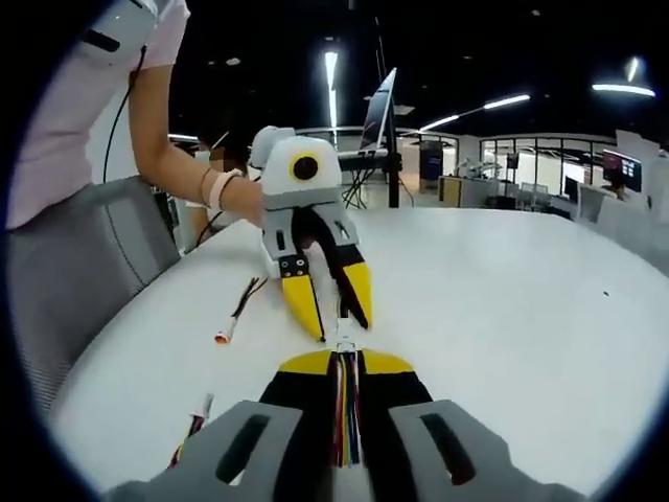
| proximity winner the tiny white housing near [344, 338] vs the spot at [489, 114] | the tiny white housing near [344, 338] |
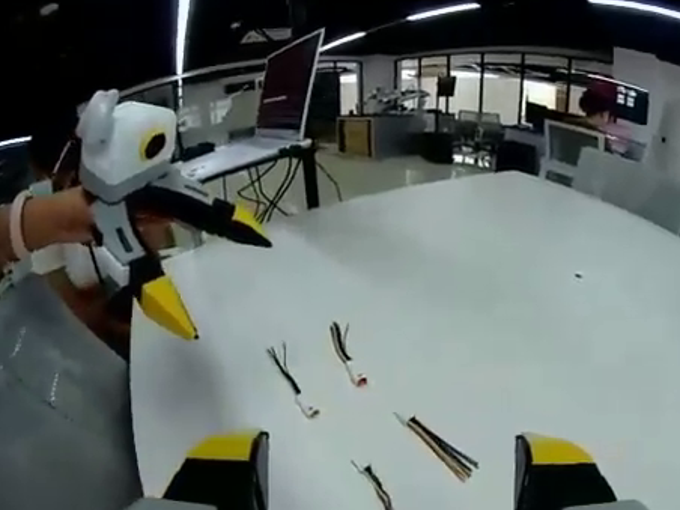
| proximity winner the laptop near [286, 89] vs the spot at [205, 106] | the laptop near [286, 89] |
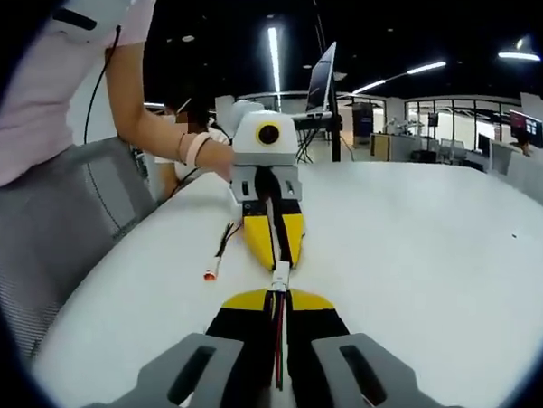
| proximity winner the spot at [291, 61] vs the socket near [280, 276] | the socket near [280, 276] |
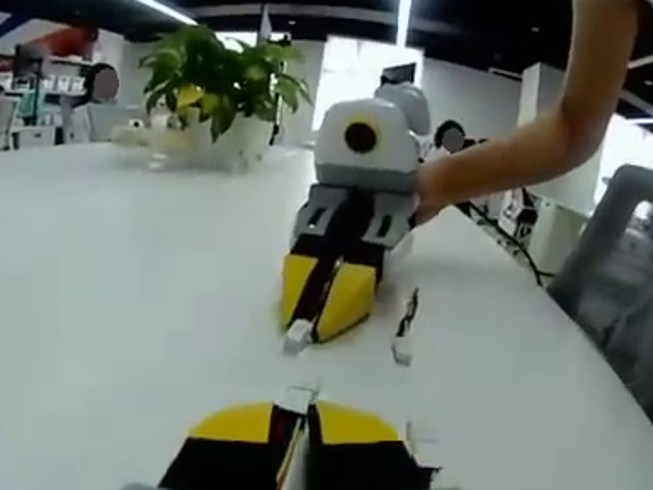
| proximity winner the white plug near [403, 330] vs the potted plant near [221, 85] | the white plug |
